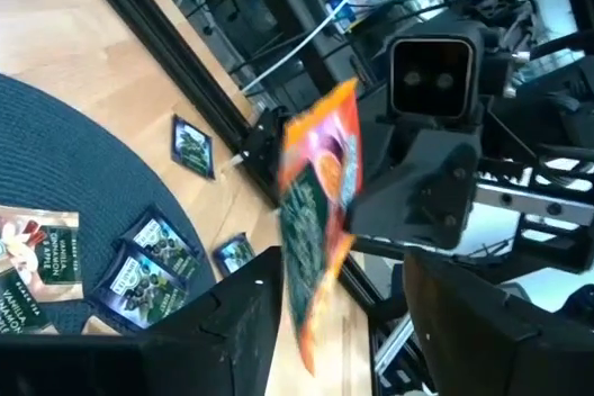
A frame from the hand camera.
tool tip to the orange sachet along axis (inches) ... 0.8
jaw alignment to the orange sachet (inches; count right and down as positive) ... -0.1, -0.9
